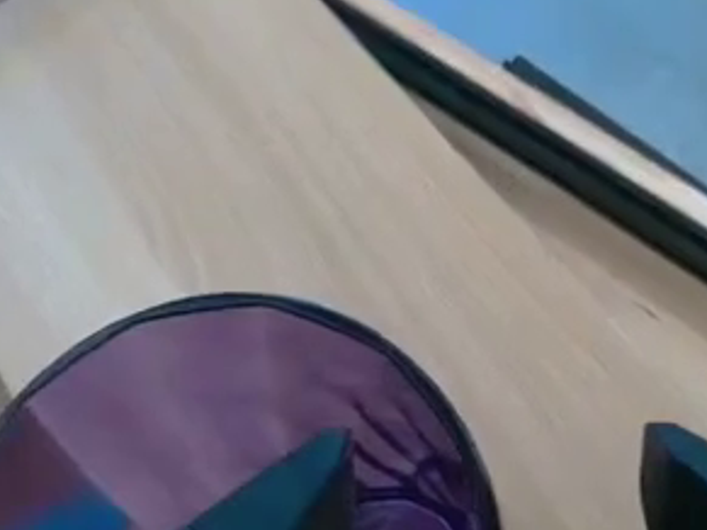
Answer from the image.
1. Depth to the spot at <591, 185>, please. I need it in cm.
45.1 centimeters
2. Which is nearer in depth, the spot at <659, 516> or the spot at <149, 69>?
the spot at <659, 516>
3. Which sits further from the lens, the spot at <183, 173> or the spot at <508, 49>?
the spot at <508, 49>
